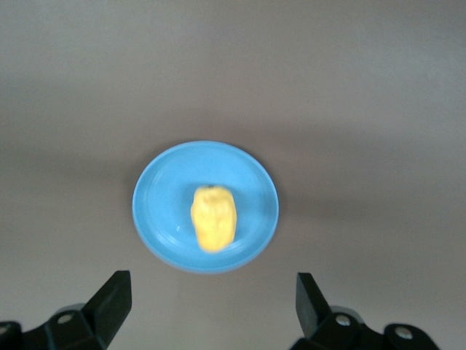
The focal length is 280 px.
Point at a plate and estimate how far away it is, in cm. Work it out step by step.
Location: (190, 165)
Edges: (132, 207), (278, 207)
Size in pixels = 278 - 132 = 146 px
True size ≈ 19.9 cm
Distance from the camera = focal length × true size / size in pixels = 280 × 19.9 / 146 = 38.2 cm
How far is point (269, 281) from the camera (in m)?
0.453
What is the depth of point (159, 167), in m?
0.374
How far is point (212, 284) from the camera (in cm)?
45.4
